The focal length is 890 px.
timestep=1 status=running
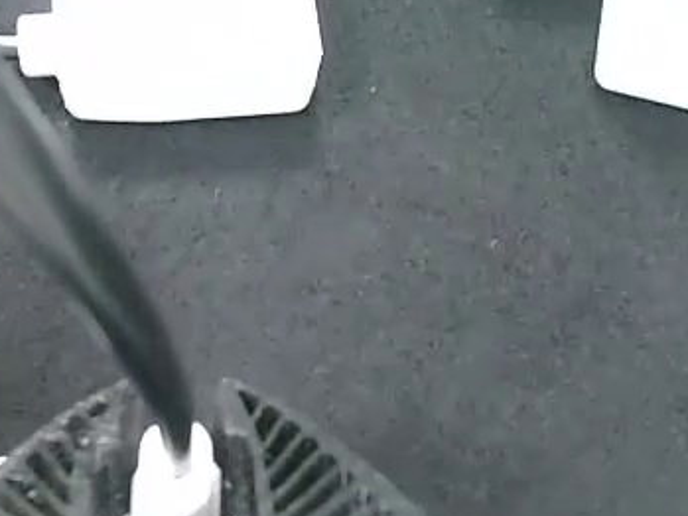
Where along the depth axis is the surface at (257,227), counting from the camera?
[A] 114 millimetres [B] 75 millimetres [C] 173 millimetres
C
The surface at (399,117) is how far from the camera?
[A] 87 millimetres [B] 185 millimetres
B
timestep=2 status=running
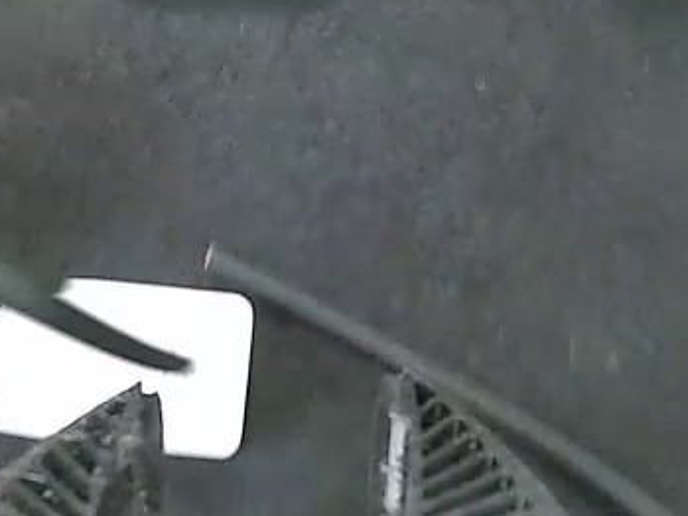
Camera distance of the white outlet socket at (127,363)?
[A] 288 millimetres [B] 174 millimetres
B
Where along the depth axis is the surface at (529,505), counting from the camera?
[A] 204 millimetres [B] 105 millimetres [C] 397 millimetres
B
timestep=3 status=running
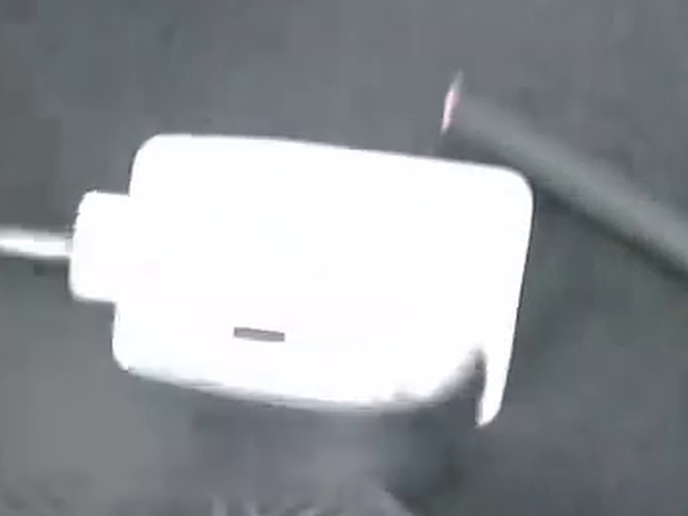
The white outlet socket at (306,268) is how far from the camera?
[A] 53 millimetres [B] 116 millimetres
B
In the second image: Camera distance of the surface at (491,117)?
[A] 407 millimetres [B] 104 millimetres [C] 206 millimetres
C
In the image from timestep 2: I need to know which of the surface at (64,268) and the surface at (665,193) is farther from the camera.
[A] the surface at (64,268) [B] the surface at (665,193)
B
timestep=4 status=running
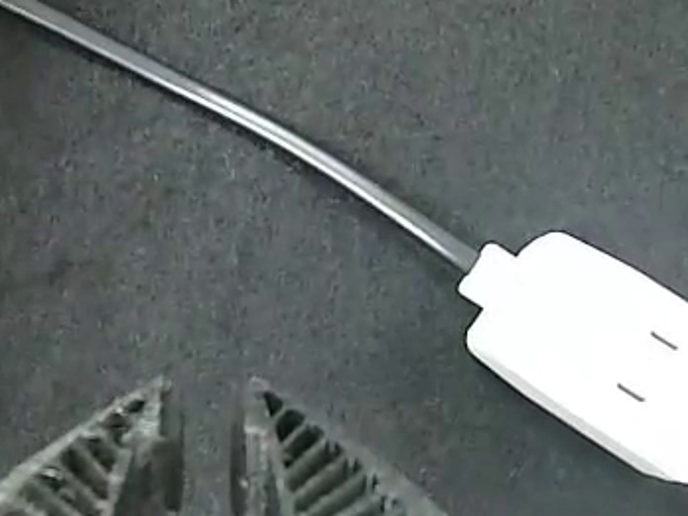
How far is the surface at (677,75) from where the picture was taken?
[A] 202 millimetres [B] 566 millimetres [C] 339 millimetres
A
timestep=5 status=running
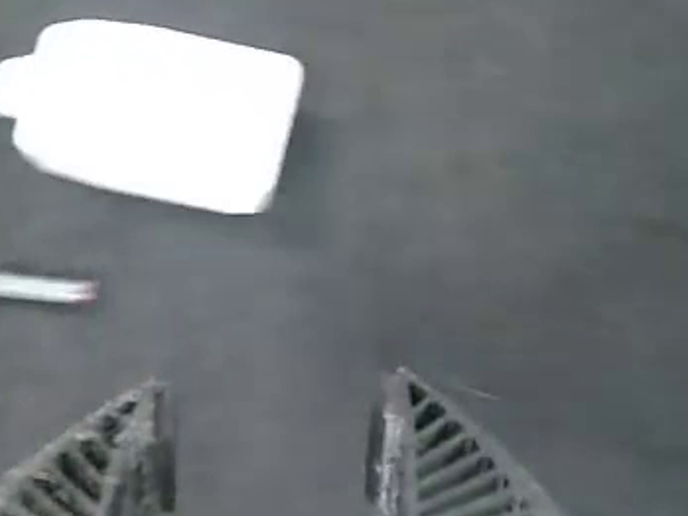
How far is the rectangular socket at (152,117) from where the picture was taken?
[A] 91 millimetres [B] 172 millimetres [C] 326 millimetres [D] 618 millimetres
B
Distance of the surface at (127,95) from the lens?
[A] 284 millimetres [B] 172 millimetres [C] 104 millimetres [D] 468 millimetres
B
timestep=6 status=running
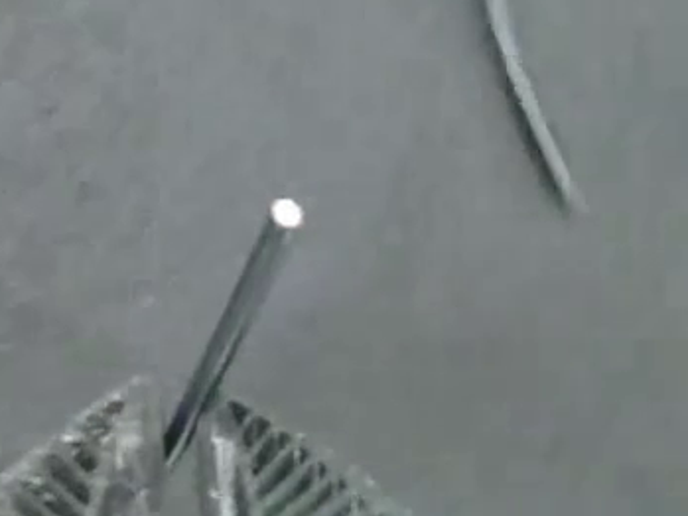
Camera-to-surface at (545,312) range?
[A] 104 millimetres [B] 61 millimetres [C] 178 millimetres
C
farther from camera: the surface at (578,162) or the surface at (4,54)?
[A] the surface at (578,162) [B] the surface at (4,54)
A
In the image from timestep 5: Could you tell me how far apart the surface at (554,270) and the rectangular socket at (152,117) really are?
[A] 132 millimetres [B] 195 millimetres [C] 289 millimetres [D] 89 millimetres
D
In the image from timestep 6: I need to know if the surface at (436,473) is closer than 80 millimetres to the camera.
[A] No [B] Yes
A
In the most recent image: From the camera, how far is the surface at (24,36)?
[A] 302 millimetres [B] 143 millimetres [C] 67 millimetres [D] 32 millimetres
B
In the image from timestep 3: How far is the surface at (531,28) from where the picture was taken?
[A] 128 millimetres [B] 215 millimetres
A
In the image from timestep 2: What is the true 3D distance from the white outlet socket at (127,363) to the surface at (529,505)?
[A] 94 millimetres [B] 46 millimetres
A
